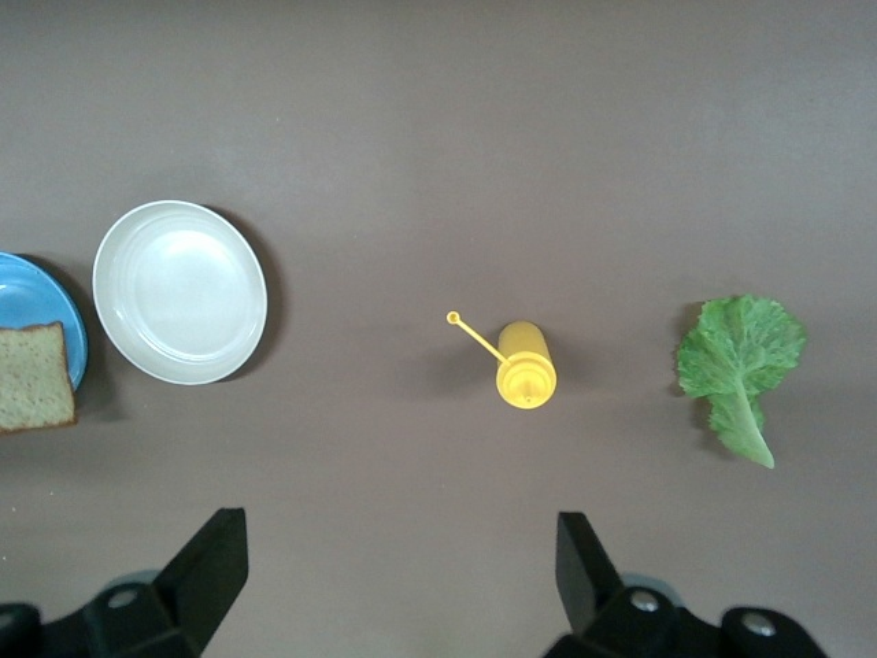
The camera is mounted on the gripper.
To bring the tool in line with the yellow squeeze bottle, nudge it right.
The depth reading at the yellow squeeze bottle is 41 cm.
